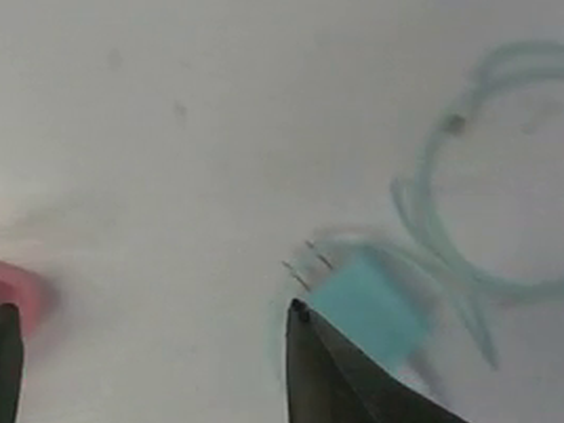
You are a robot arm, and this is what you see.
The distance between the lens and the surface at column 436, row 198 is 35.7 centimetres.
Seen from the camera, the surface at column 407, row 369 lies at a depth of 35.1 centimetres.
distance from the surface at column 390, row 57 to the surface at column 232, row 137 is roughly 7.5 centimetres
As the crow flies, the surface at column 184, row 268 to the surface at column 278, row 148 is 6.5 centimetres.
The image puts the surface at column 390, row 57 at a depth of 36.1 centimetres.
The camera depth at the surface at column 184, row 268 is 34.9 centimetres.
